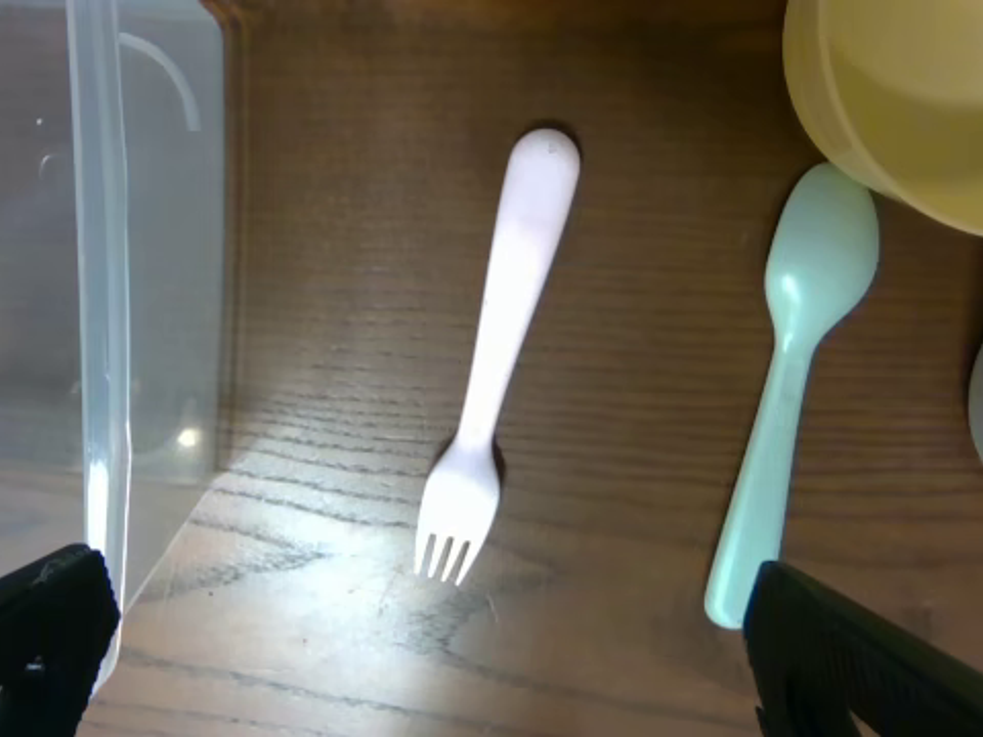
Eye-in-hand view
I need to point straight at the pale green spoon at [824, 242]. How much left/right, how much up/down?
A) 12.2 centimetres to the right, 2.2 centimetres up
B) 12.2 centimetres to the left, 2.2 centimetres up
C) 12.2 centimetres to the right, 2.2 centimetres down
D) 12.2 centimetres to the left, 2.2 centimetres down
A) 12.2 centimetres to the right, 2.2 centimetres up
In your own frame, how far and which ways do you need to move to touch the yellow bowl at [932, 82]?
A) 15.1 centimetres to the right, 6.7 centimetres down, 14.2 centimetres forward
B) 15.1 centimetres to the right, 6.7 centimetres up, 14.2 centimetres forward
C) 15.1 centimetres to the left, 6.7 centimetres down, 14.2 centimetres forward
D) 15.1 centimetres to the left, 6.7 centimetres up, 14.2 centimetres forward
B) 15.1 centimetres to the right, 6.7 centimetres up, 14.2 centimetres forward
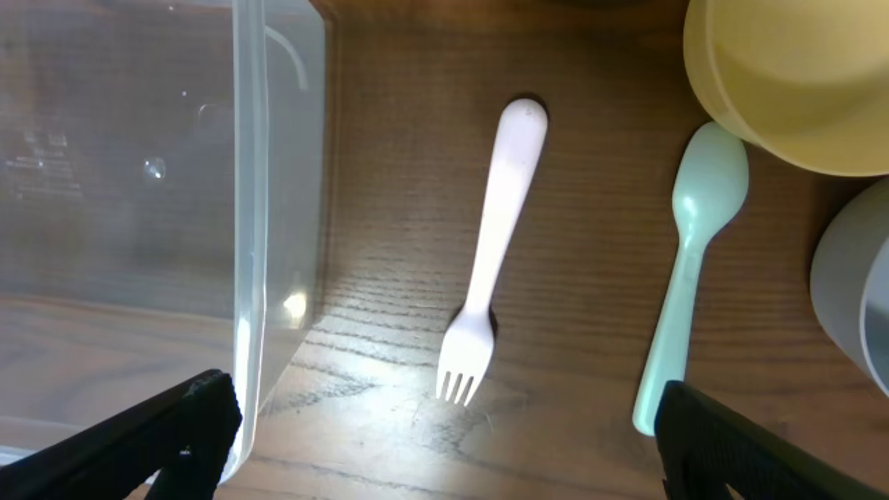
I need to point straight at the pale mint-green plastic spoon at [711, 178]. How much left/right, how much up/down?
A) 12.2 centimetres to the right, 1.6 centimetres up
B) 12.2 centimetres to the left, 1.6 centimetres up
A) 12.2 centimetres to the right, 1.6 centimetres up
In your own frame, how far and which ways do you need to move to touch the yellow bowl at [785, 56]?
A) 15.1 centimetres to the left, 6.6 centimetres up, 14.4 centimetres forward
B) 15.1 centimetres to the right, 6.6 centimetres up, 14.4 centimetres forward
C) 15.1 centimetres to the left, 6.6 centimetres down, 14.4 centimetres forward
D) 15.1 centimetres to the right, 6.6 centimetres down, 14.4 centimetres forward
B) 15.1 centimetres to the right, 6.6 centimetres up, 14.4 centimetres forward
